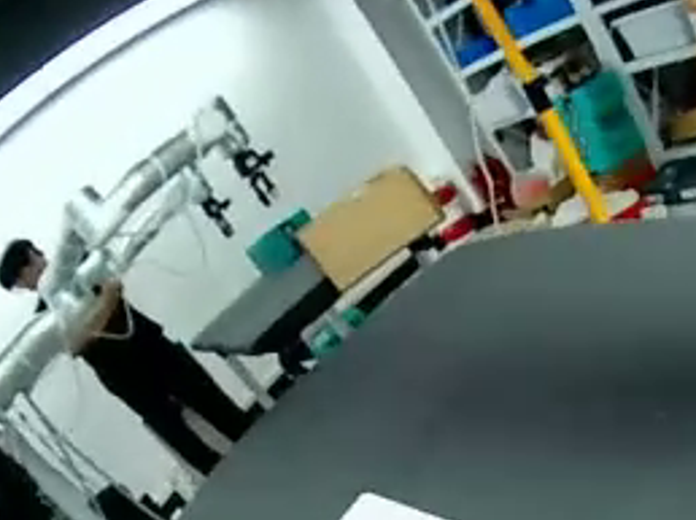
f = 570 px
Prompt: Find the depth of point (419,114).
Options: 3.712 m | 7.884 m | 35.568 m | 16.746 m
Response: 3.712 m

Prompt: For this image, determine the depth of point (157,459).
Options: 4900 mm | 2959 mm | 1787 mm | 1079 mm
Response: 2959 mm

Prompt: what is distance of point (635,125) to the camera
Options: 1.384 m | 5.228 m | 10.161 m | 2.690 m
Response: 2.690 m

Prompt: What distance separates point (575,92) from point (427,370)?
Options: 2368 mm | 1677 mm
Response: 2368 mm

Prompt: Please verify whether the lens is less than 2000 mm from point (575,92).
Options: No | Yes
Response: No

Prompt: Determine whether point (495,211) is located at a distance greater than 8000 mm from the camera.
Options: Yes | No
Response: No

